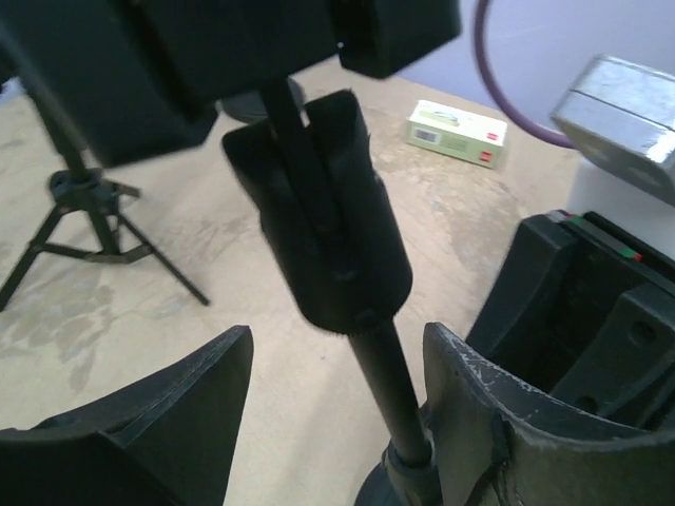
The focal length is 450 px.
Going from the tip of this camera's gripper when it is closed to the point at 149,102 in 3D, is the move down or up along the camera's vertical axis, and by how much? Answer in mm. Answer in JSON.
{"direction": "up", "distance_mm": 46}

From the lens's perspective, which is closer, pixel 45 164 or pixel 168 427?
pixel 168 427

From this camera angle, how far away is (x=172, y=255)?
41.1 centimetres

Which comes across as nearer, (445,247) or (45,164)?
(445,247)

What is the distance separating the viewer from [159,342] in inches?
13.87

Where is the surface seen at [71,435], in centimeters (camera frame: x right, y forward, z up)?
(-3.6, 6.2, -2.4)

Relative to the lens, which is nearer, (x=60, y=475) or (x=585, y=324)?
(x=60, y=475)

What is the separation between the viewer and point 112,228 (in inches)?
14.60

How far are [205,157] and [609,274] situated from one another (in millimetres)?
444

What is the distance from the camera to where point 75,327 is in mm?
355

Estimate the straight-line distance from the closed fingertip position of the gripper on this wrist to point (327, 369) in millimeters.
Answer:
210

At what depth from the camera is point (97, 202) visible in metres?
0.33

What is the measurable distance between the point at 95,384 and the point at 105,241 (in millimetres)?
113

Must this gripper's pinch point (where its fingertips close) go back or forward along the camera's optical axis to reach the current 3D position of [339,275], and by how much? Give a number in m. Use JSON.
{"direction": "back", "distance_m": 0.060}

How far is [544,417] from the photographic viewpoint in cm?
7.5

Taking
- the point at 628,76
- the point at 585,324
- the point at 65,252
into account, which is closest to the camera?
the point at 628,76

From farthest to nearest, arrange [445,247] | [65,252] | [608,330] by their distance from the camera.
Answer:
[445,247] > [65,252] > [608,330]

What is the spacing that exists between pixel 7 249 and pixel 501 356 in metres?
0.41

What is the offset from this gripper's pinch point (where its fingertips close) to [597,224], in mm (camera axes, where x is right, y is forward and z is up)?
(97, 16, 37)

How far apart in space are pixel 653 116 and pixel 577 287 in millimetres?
71

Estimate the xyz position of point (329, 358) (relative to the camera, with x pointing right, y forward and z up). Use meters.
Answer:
(-0.006, 0.354, -0.083)

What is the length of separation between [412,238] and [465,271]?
0.06 metres

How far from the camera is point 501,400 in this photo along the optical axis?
0.278ft

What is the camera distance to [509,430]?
0.225 feet

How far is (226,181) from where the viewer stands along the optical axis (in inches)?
19.06

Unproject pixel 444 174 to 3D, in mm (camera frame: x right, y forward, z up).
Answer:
(126, 525, 92)

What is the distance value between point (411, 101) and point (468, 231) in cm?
25.5
